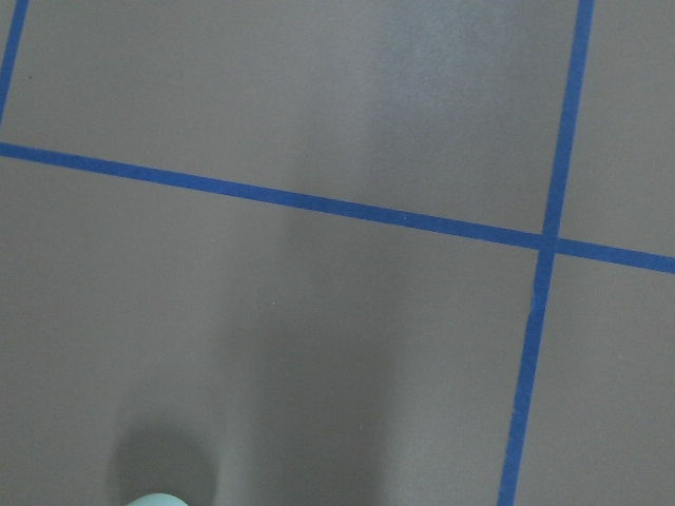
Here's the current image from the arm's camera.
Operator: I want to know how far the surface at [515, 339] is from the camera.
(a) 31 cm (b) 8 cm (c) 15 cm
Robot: a
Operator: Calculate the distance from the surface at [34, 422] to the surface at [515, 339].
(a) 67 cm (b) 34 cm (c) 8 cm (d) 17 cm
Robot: b
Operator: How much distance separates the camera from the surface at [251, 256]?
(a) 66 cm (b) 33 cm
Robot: b
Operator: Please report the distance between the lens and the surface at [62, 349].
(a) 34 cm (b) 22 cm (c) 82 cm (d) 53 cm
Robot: a
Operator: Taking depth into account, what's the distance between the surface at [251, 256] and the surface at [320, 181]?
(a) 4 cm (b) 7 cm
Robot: b
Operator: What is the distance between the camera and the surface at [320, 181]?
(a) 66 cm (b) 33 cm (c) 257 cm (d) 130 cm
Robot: b
